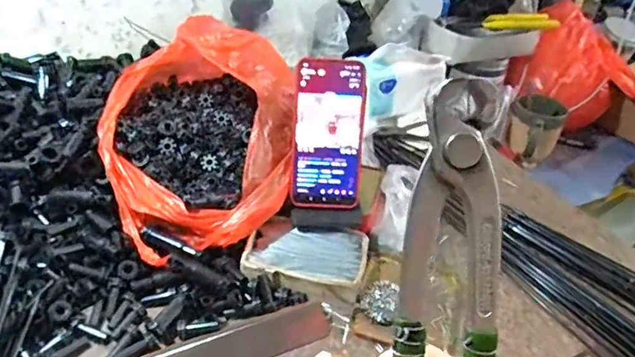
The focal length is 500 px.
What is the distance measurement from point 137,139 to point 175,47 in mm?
127

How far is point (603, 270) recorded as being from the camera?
60.1 cm

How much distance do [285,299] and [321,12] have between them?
514 millimetres

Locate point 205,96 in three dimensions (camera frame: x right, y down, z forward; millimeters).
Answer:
(-148, -108, 654)

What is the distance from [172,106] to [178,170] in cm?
10.0

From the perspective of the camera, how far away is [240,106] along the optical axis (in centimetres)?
64.0

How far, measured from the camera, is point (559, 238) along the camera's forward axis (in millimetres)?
650

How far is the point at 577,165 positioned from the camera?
0.951 m

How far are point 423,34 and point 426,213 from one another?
0.777 metres

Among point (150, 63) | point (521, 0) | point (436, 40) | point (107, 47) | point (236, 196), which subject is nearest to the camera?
point (236, 196)

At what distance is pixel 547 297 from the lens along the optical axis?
562 millimetres

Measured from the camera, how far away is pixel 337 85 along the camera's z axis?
0.553m

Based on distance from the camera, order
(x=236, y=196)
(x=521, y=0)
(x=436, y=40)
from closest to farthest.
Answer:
(x=236, y=196) → (x=436, y=40) → (x=521, y=0)

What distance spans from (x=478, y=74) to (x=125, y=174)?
0.612 m

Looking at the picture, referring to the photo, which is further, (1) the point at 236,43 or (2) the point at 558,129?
(2) the point at 558,129

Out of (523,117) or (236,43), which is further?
(523,117)

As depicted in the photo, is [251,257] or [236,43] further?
[236,43]

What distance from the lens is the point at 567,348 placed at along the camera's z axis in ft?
1.672

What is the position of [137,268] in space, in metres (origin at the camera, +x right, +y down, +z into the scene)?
(-0.183, 0.091, 0.501)

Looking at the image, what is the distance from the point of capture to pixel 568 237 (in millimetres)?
656

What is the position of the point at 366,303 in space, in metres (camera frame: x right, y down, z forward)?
(0.050, 0.130, 0.520)

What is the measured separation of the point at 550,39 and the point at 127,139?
0.729 meters

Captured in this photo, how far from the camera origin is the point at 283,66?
23.82 inches
